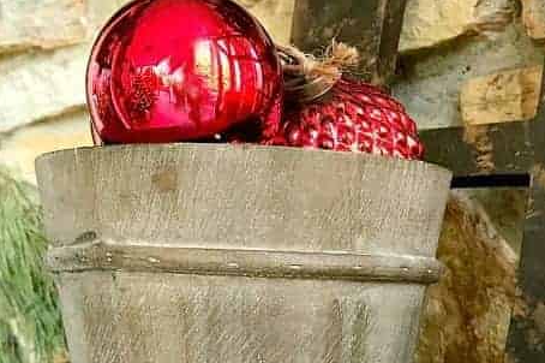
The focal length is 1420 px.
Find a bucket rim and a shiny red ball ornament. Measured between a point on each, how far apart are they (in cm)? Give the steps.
Bucket rim: at (244, 148), depth: about 57.0 cm
Shiny red ball ornament: at (183, 72), depth: about 58.5 cm
Offset across the image: about 4.2 cm
Depth offset = 58.5 - 57.0 = 1.5 cm
Distance = sqrt(offset across the image^2 + depth offset^2) = sqrt(4.2^2 + 1.5^2) = 4.5 cm
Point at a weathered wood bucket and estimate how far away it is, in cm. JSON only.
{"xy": [238, 328], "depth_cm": 59.0}
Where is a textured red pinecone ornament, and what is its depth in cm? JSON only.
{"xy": [341, 109], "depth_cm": 61.4}
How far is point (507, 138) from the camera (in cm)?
72.8
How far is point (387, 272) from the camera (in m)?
0.600
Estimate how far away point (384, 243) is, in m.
0.599
